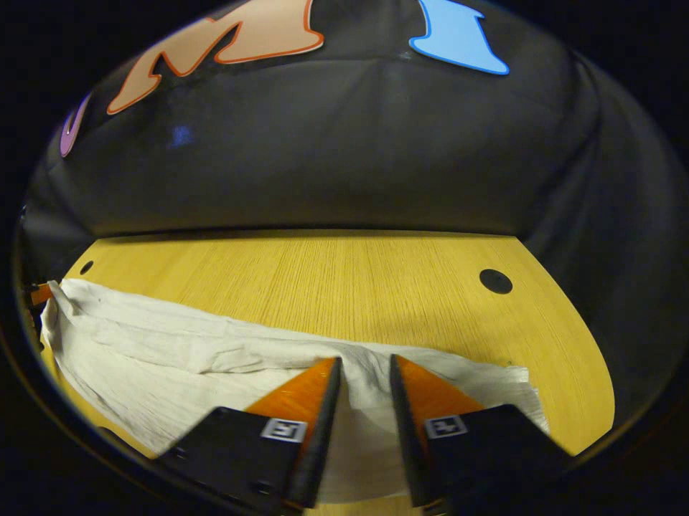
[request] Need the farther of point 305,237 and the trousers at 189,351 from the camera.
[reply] point 305,237
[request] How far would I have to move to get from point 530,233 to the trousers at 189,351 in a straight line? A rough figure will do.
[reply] approximately 598 mm
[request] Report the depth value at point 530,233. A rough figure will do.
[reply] approximately 364 mm
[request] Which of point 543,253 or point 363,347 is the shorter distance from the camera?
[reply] point 363,347
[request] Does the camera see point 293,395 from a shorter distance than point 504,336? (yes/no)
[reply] yes
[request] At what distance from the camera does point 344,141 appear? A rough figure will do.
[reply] approximately 255 mm
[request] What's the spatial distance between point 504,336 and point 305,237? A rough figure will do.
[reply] approximately 324 mm
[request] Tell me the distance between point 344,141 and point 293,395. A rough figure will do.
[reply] approximately 292 mm
